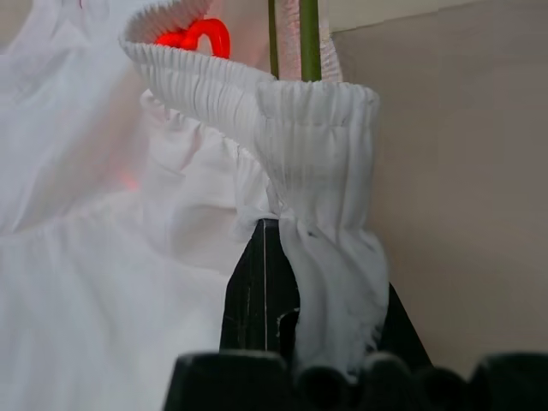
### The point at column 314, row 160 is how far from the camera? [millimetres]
~64 mm.

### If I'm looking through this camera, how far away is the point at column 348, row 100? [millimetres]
~62 mm.

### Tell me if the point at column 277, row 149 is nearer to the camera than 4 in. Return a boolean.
True

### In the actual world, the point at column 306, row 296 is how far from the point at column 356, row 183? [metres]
~0.024 m.

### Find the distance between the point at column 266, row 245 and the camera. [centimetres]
~6.8 cm.

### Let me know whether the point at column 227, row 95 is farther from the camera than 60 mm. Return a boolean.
True

